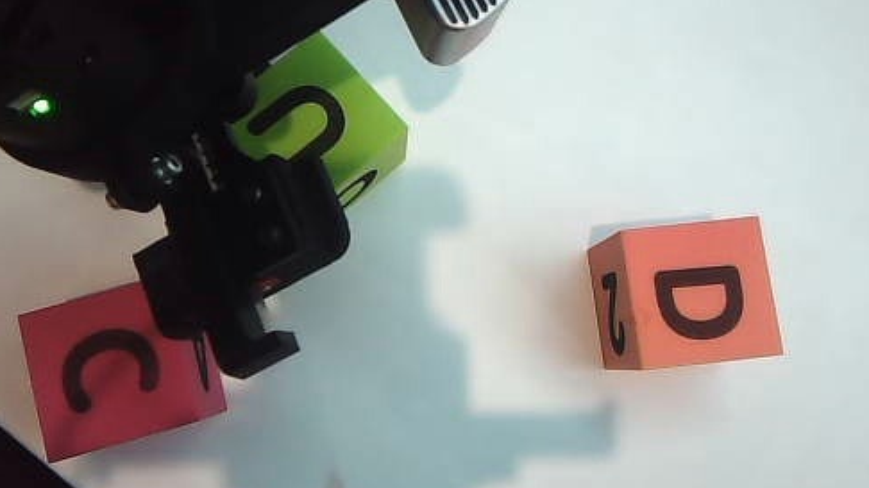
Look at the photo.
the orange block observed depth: 28.9 centimetres
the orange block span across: 6.5 centimetres
